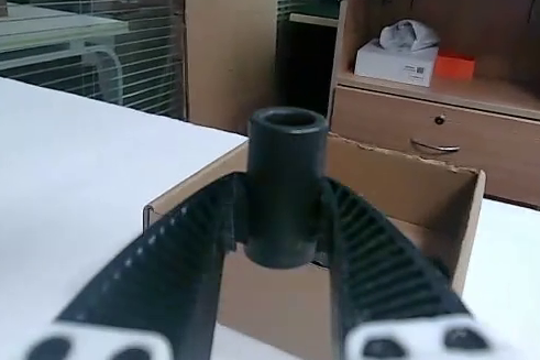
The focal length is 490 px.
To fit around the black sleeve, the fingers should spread 18 mm.
